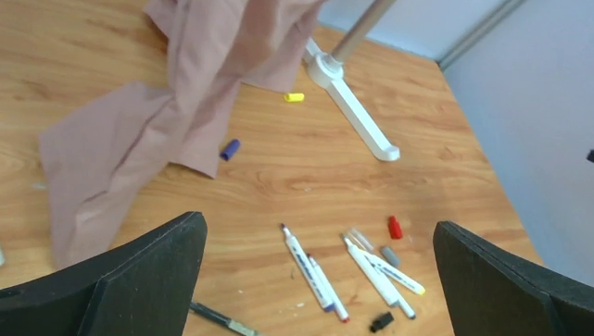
Let me know the depth of the pens located at x=306, y=266.

It's roughly 0.450 m from the lens.

Let me know the depth of the spot at x=395, y=284.

It's roughly 0.518 m from the lens.

Let me know the depth of the spot at x=17, y=59.

It's roughly 0.404 m from the lens.

Let me know the depth of the spot at x=412, y=242.

It's roughly 0.581 m from the lens.

